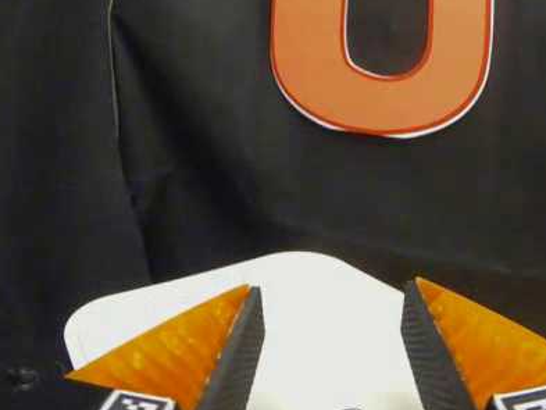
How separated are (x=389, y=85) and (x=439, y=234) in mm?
194

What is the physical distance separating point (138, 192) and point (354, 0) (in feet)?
1.548

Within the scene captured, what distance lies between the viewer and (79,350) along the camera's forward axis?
0.740 feet

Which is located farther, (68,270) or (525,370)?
(68,270)

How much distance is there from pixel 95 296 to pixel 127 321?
0.528 metres

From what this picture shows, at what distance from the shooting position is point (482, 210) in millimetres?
428

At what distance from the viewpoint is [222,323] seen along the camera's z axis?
132 mm

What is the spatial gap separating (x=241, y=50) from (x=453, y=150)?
29.4cm

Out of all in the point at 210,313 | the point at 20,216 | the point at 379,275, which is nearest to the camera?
the point at 210,313

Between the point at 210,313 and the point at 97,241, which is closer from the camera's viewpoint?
the point at 210,313

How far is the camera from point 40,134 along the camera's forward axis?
0.596 metres

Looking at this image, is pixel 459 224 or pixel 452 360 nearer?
pixel 452 360

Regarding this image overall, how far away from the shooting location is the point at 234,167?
1.938 feet

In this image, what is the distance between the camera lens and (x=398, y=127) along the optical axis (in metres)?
0.446

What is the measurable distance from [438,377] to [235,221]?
0.562 m

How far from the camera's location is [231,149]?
57.9 centimetres

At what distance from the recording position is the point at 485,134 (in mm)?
399

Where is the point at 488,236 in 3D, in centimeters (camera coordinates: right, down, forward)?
(22.5, 4.8, 43.6)

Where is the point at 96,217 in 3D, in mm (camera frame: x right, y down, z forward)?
(-285, 35, 684)

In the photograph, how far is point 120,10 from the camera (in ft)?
1.890

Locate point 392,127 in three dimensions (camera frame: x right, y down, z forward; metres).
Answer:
(0.126, -0.091, 0.449)

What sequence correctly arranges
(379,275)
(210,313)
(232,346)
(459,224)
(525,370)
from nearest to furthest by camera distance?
(525,370)
(232,346)
(210,313)
(459,224)
(379,275)
